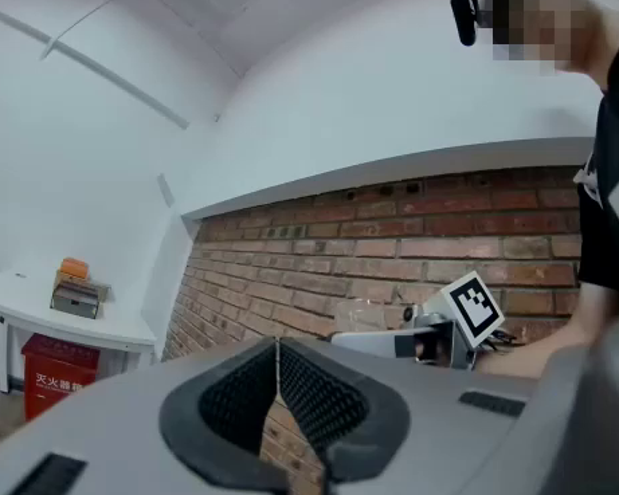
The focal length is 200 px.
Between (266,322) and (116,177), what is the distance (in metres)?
1.275

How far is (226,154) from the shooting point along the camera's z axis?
102.0cm

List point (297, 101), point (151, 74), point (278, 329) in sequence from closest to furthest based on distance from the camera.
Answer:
point (278, 329) < point (297, 101) < point (151, 74)

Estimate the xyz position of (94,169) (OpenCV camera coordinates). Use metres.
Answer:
(-1.269, -0.477, 0.765)

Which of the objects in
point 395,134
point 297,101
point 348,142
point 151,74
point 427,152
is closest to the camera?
point 427,152

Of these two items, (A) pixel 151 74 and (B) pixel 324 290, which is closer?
(B) pixel 324 290

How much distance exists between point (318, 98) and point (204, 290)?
1.033 m

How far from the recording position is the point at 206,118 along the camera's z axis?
133.8cm

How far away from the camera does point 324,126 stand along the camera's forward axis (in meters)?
0.625

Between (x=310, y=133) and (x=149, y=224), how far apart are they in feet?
3.830

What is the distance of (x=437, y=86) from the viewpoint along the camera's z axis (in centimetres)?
45.0

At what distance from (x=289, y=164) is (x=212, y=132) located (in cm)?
112.4

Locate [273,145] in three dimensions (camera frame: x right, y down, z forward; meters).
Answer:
(-0.138, -0.415, 0.757)

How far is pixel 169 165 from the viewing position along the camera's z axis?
1.065 m

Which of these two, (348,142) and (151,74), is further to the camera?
(151,74)

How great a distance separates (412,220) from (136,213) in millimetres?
1462

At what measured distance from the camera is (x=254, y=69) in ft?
5.047

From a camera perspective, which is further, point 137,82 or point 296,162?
point 137,82

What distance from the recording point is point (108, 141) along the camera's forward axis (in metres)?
0.805

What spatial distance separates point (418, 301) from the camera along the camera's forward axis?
44.9 centimetres

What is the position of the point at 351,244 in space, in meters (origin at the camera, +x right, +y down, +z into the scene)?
(0.122, -0.008, 0.595)

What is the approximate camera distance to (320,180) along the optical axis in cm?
59.0

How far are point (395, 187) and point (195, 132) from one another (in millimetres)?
1402
